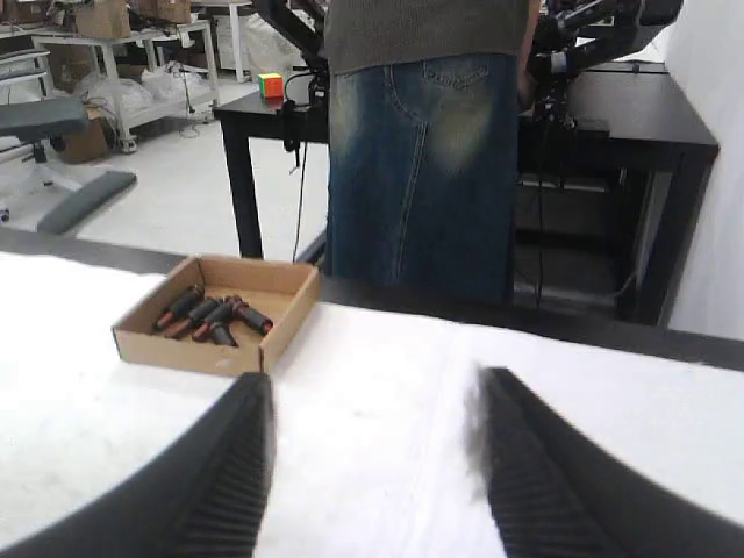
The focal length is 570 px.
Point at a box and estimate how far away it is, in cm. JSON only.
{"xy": [174, 343], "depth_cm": 51.9}
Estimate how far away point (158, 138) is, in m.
3.797
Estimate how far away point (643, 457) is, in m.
0.444
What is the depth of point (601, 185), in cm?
249.4
